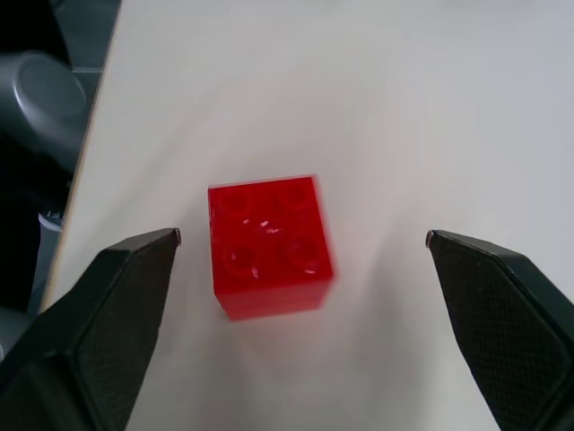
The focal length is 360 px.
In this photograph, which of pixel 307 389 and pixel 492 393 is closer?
pixel 492 393

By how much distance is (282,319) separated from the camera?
109 mm

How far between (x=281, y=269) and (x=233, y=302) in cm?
1.8

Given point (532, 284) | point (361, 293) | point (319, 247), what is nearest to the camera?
point (532, 284)

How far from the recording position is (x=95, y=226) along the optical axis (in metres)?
0.13

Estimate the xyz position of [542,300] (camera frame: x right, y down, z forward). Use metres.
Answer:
(0.045, 0.015, 0.061)

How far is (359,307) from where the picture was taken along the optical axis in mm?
112

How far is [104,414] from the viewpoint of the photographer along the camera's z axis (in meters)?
0.06

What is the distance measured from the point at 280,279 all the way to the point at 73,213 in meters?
0.09

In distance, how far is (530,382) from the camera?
61 mm

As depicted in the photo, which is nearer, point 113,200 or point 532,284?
point 532,284

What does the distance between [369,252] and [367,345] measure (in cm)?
3.0

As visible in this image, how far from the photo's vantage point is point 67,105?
35.4cm

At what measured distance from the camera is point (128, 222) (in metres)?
0.13

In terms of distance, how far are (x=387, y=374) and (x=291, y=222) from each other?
5.4 cm

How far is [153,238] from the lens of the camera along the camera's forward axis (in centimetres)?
8.7

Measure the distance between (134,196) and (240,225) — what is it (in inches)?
2.47

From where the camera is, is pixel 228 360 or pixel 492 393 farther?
pixel 228 360

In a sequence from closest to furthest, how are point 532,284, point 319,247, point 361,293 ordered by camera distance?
point 532,284 < point 319,247 < point 361,293

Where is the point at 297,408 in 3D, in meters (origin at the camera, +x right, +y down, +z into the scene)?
(0.004, 0.054, 0.098)

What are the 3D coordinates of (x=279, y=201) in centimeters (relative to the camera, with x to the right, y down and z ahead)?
(-0.1, -0.3, 9.3)

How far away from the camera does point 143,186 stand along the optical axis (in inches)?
5.30
